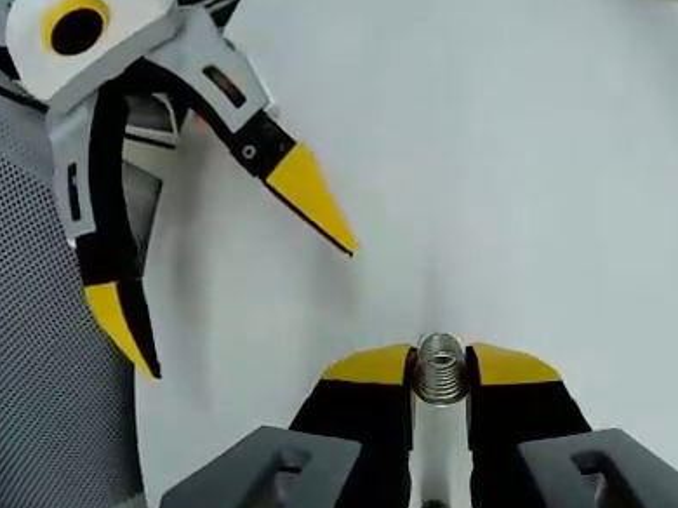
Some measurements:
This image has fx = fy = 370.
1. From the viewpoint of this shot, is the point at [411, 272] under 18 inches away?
Yes
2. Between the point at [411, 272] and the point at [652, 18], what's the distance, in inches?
Approx. 15.2 inches
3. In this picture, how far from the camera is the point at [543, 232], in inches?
Approx. 7.8 inches
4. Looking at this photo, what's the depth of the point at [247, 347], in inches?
Approx. 8.3 inches
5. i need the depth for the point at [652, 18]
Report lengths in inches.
Approx. 8.8 inches
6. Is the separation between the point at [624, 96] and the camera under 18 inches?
Yes
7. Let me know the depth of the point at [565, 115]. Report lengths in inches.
Approx. 8.4 inches
